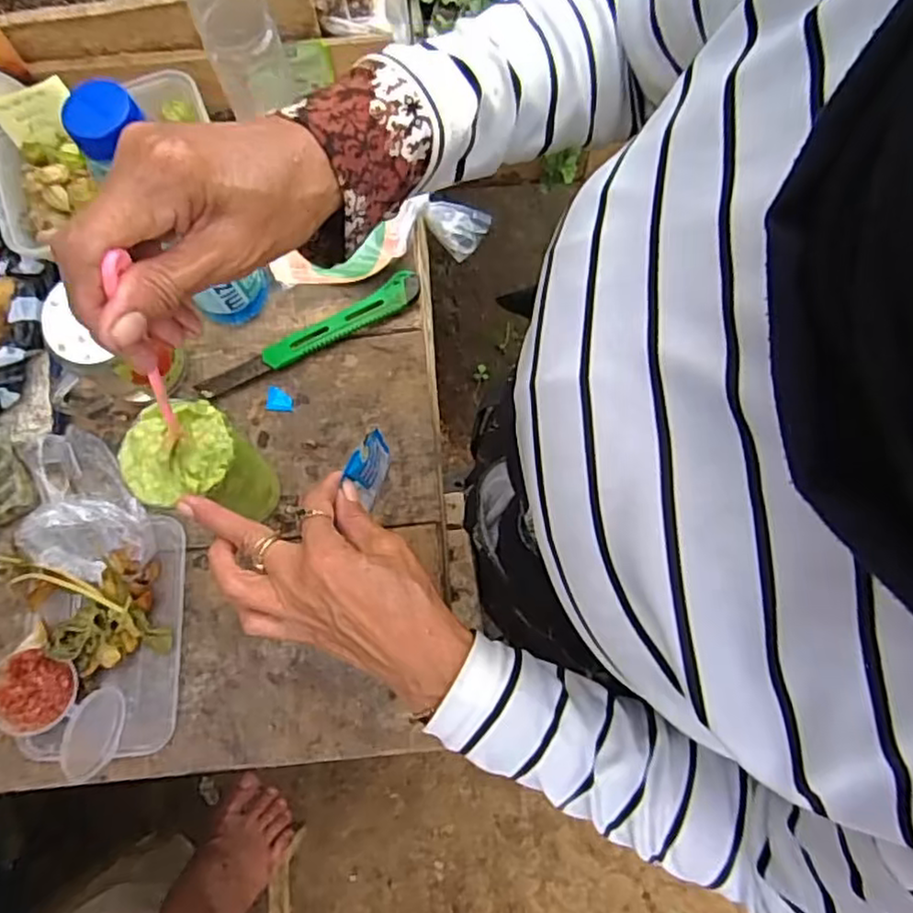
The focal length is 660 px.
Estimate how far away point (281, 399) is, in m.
0.530
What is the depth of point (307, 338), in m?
0.530
